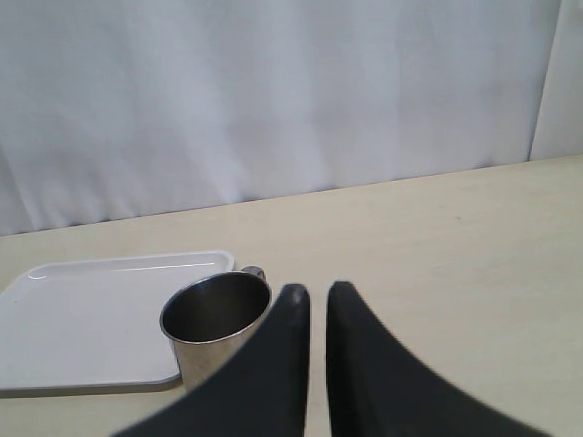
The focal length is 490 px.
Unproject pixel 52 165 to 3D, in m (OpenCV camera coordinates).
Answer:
(-0.335, -0.075, 0.703)

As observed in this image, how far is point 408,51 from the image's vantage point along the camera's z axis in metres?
0.63

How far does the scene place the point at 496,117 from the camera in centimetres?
68.2

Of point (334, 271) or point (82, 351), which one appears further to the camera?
point (334, 271)

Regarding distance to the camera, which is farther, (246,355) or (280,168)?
(280,168)

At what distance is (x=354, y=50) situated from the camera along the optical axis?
0.63 m

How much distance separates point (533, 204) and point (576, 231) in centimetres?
7.6

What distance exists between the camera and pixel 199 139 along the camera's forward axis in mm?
686

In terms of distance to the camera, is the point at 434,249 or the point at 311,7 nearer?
the point at 434,249

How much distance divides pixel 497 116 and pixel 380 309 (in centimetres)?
37.5

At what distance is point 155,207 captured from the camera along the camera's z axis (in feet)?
2.42

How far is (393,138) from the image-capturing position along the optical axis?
69.3cm

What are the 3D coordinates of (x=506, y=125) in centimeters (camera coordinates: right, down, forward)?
(30.2, -13.1, 68.8)

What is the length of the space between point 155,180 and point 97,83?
0.492 feet

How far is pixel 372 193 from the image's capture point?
0.70m

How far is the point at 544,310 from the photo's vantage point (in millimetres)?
429

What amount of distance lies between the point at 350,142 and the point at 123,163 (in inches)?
12.68

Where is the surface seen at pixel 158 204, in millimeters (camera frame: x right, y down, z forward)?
(-197, -21, 735)

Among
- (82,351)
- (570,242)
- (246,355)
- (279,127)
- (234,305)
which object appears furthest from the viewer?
(279,127)

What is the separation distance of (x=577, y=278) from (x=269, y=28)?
44.4 centimetres

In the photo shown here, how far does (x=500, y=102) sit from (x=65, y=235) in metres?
0.64

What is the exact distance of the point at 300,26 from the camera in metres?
0.61

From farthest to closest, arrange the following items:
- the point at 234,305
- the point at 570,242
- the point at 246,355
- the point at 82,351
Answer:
1. the point at 570,242
2. the point at 82,351
3. the point at 234,305
4. the point at 246,355
